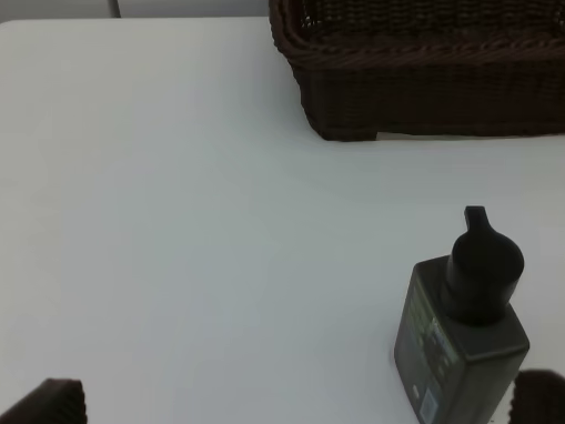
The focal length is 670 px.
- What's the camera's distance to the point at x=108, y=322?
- about 44.2 cm
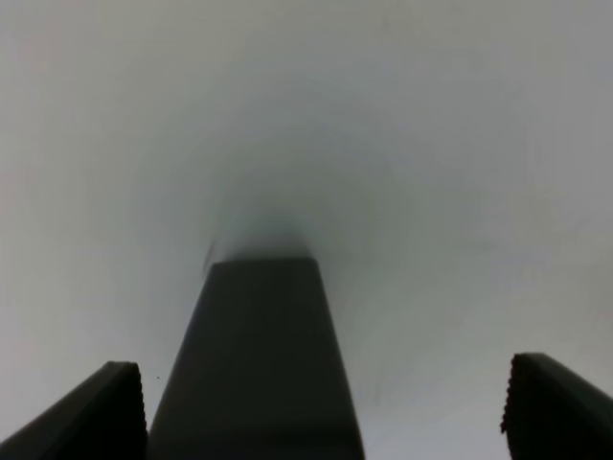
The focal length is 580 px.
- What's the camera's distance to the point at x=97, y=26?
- about 15.9 cm
